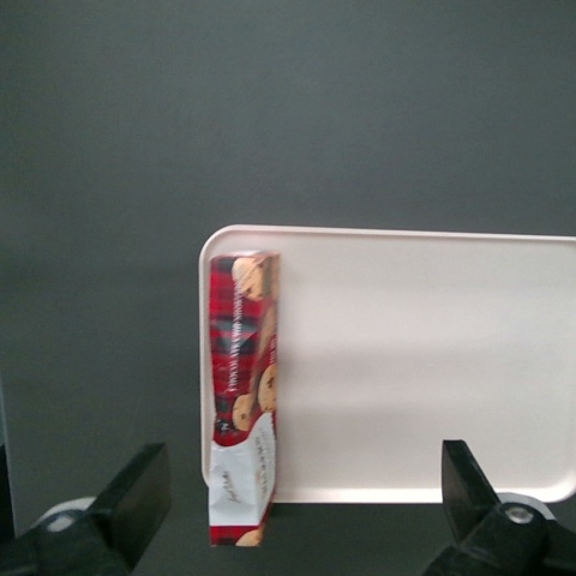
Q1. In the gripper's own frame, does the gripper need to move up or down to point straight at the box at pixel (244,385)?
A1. Down.

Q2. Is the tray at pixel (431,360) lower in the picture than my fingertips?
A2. No.

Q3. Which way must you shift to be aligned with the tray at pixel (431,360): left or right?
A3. Right.

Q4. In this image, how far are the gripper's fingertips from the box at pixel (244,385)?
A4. Roughly 187 mm.

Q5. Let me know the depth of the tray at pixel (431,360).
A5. Roughly 432 mm.

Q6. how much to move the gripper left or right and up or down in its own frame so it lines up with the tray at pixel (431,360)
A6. 101 mm to the right and 53 mm down.

